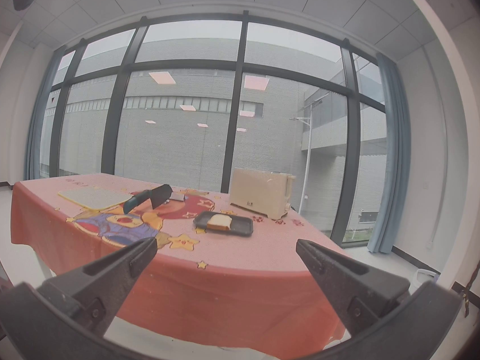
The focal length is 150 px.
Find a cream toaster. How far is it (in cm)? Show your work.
Pixel: (255, 190)
Edge pixels: (230, 187), (289, 198)
Apparent size = sqrt((289 - 230)^2 + (198 - 187)^2) = 60 px
True size: about 23.8 cm
Depth = focal length * true size / apparent size = 150 * 23.8 / 60 = 59.5 cm
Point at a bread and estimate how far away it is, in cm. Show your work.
Pixel: (221, 222)
Edge pixels: (208, 220), (230, 223)
Apparent size = sqrt((230 - 208)^2 + (223 - 220)^2) = 22 px
True size: about 5.7 cm
Depth = focal length * true size / apparent size = 150 * 5.7 / 22 = 38.9 cm
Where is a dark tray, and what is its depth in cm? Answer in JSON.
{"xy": [241, 225], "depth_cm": 41.4}
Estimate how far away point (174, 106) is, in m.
1.58
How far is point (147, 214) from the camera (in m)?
0.40
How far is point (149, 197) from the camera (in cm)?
41.6
